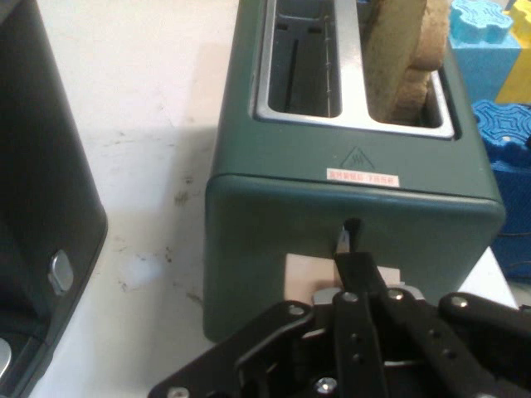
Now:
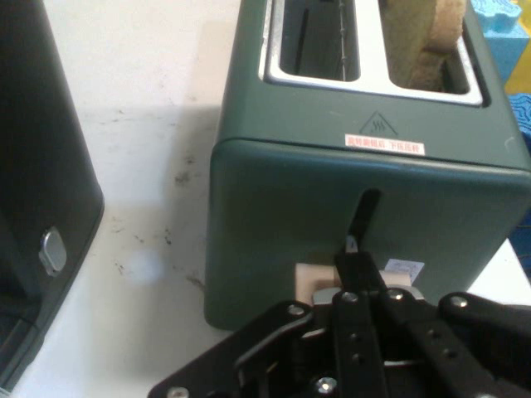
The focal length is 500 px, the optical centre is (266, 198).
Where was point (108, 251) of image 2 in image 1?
[111, 270]
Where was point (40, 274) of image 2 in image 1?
[49, 294]
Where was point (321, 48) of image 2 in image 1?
[310, 75]
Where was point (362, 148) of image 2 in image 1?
[342, 181]
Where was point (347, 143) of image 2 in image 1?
[328, 177]
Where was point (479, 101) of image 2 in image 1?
[451, 134]
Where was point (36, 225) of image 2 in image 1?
[45, 250]
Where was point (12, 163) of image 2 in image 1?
[23, 195]
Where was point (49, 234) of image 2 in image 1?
[57, 257]
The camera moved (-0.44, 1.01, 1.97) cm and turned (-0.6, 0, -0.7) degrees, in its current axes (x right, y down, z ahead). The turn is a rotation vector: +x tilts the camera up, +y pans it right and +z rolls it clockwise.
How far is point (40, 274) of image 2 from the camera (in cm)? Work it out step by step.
Same point in image 1: (49, 294)
Lens distortion: small
With the camera's turn undone = (49, 294) rotated by (0.6, 0, 0.7) degrees = (48, 286)
Shift in y = 286 − 274 = 12 px
Pixels from centre = 286 − 198 = 88 px
Depth = (focal length × move down − pixels from centre × move ahead) ÷ shift = (500 × 1.01 − 88 × 1.97) ÷ 12 = (505 − 173.36) ÷ 12 = 331.64 ÷ 12 = 27.6 cm
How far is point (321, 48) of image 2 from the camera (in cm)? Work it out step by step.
Same point in image 1: (310, 75)
Lens distortion: small
With the camera's turn undone = (310, 75) rotated by (0.6, 0, 0.7) degrees = (312, 70)
Shift in y = 70 − 48 = 22 px
Pixels from centre = 70 − 198 = -128 px
Depth = (focal length × move down − pixels from centre × move ahead) ÷ shift = (500 × 1.01 − (-128) × 1.97) ÷ 22 = (505 − (-252.16)) ÷ 22 = 757.16 ÷ 22 = 34.4 cm
